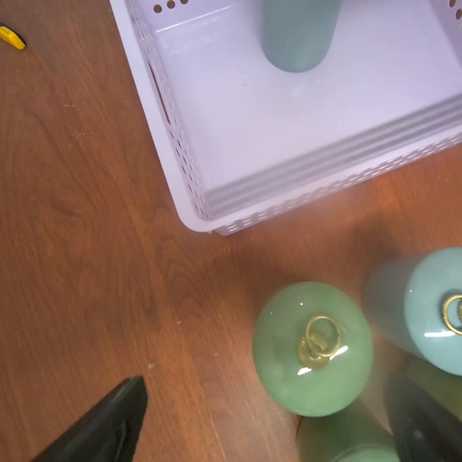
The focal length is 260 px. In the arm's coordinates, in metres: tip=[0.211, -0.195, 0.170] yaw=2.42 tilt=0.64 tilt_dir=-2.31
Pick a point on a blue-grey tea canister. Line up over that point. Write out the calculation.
Blue-grey tea canister: at (443, 299)
Spot straight below the gripper: (267, 340)
Offset right in the picture ≈ 0.114 m
Offset up in the picture ≈ 0.023 m
Picture right, in the arm's axes = (cos(yaw), sin(yaw)) = (cos(2.42), sin(2.42)) = (-0.751, 0.661)
Picture up, in the arm's axes = (-sin(yaw), cos(yaw)) = (-0.661, -0.751)
Move = offset right * picture right + offset up * picture up = 0.114 * (-0.751, 0.661) + 0.023 * (-0.661, -0.751) = (-0.101, 0.058) m
Target = tip + move = (0.211, -0.195) + (-0.101, 0.058) = (0.110, -0.137) m
Distance to move = sqrt((-0.101)^2 + 0.058^2) = 0.116 m
Lined up before moving (within 0.02 m)? 0.116 >= 0.02, so no
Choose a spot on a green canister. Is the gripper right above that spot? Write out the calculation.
Green canister: at (312, 342)
Spot straight below the gripper: (267, 340)
Offset right in the picture ≈ 0.028 m
Offset up in the picture ≈ 0.000 m
Picture right, in the arm's axes = (cos(yaw), sin(yaw)) = (cos(2.42), sin(2.42)) = (-0.751, 0.661)
Picture up, in the arm's axes = (-sin(yaw), cos(yaw)) = (-0.661, -0.751)
Move = offset right * picture right + offset up * picture up = 0.028 * (-0.751, 0.661) + 0.000 * (-0.661, -0.751) = (-0.021, 0.019) m
Target = tip + move = (0.211, -0.195) + (-0.021, 0.019) = (0.190, -0.176) m
Distance to move = sqrt((-0.021)^2 + 0.019^2) = 0.028 m
Lined up (within 0.02 m)? 0.028 >= 0.02, so no
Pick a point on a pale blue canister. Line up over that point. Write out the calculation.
Pale blue canister: at (300, 23)
Spot straight below the gripper: (267, 340)
Offset right in the picture ≈ 0.031 m
Offset up in the picture ≈ 0.247 m
Picture right, in the arm's axes = (cos(yaw), sin(yaw)) = (cos(2.42), sin(2.42)) = (-0.751, 0.661)
Picture up, in the arm's axes = (-sin(yaw), cos(yaw)) = (-0.661, -0.751)
Move = offset right * picture right + offset up * picture up = 0.031 * (-0.751, 0.661) + 0.247 * (-0.661, -0.751) = (-0.187, -0.165) m
Target = tip + move = (0.211, -0.195) + (-0.187, -0.165) = (0.024, -0.360) m
Distance to move = sqrt((-0.187)^2 + (-0.165)^2) = 0.249 m
Lined up before moving (within 0.02 m)? 0.249 >= 0.02, so no
